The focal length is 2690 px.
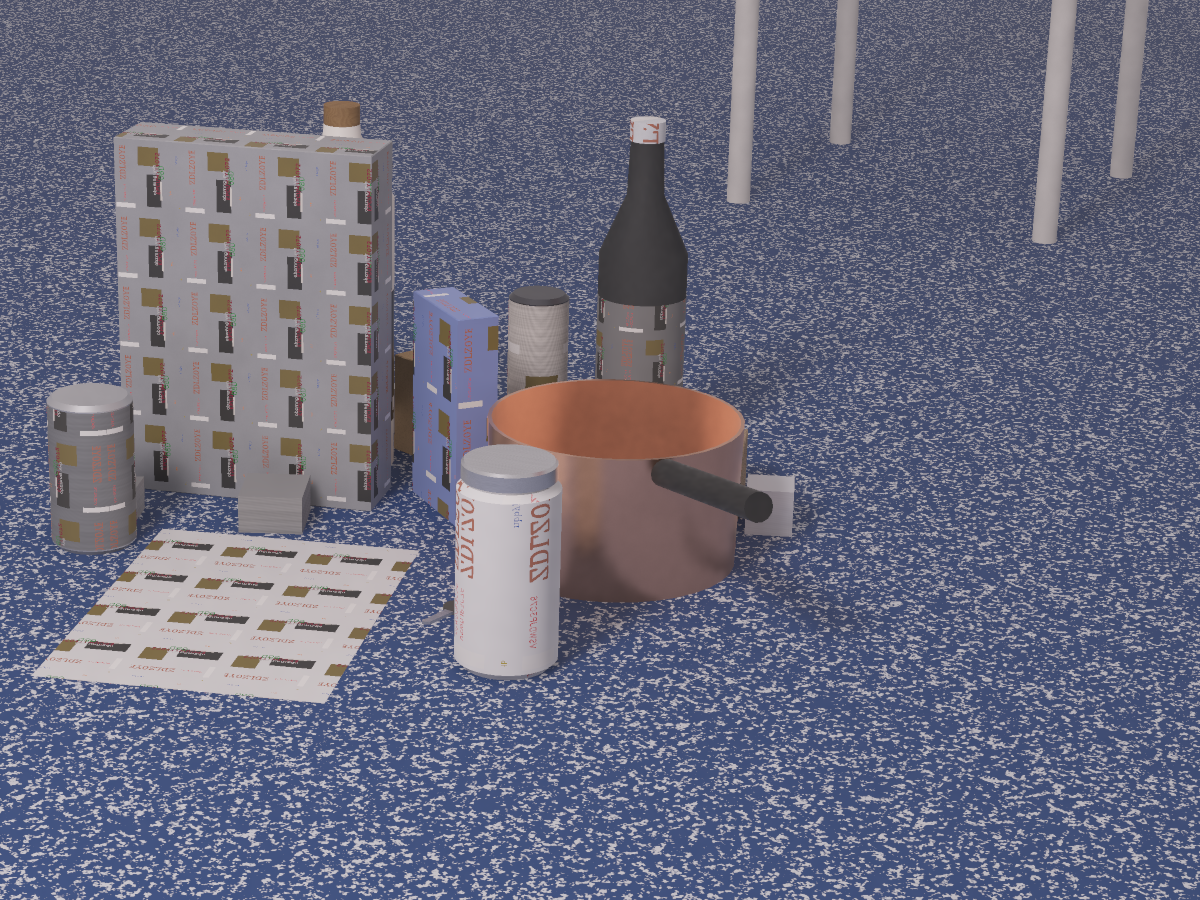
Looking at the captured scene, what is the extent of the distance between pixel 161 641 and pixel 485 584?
9.91 inches

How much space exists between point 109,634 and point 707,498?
44.5 centimetres

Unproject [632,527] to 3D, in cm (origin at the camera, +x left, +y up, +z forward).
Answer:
(-2.4, -5.8, 201.1)

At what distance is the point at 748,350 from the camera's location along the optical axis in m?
2.665

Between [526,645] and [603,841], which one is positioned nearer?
[603,841]

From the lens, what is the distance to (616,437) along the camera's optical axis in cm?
219.1

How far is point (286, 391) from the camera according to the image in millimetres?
2181

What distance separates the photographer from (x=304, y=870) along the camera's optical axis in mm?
1615

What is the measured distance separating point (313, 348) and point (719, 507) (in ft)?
1.430

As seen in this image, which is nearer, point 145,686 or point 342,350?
point 145,686

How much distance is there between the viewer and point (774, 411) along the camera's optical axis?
2.483m

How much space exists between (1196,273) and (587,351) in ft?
2.527

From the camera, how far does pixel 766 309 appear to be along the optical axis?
2.807m

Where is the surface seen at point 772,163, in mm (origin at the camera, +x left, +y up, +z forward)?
(-222, 369, 3455)

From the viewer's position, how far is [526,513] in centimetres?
184.5

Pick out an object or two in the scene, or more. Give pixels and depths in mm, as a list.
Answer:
- jar (507,561): 1854 mm
- cube (781,505): 2167 mm

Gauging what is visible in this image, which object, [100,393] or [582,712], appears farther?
[100,393]

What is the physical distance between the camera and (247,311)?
216.6cm
